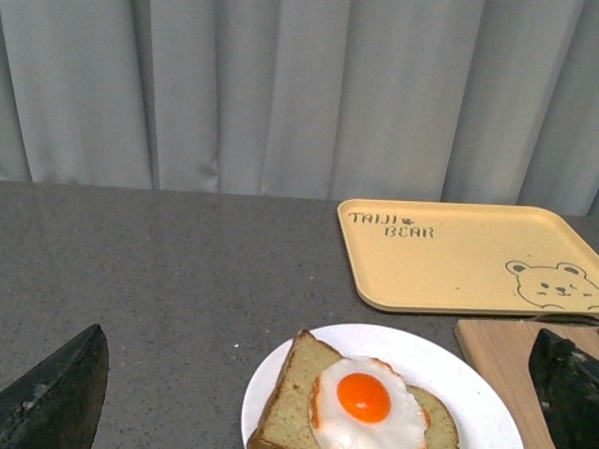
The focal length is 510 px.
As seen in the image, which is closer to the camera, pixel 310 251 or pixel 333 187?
pixel 310 251

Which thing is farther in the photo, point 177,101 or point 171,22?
point 177,101

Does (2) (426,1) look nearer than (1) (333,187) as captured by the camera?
Yes

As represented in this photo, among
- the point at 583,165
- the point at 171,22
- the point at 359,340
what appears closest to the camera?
the point at 359,340

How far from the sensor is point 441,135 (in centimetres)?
68.9

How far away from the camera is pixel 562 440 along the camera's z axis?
9.0 centimetres

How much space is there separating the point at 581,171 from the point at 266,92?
1.505ft

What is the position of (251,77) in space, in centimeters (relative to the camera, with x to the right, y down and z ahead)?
(-6.2, -18.6, 65.0)

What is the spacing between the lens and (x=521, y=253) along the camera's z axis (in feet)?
2.147

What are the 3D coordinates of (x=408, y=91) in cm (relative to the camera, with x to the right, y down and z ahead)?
(13.7, -16.7, 65.7)

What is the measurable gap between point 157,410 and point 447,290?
34.0cm

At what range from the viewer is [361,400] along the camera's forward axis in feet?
1.121

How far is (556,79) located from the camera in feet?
2.158

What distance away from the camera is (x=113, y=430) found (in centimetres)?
36.8

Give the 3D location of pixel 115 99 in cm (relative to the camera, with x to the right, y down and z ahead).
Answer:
(-24.0, -16.3, 65.5)

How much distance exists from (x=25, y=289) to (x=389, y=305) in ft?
1.240

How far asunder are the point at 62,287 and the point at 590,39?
0.692m

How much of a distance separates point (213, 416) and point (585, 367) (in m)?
0.350

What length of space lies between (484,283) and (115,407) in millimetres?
417

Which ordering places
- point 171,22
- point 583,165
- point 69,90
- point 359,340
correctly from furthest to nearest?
point 583,165 > point 69,90 > point 171,22 > point 359,340

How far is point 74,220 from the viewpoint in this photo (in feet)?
2.083

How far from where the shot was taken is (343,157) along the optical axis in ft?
2.317

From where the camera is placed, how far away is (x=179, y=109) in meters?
0.658
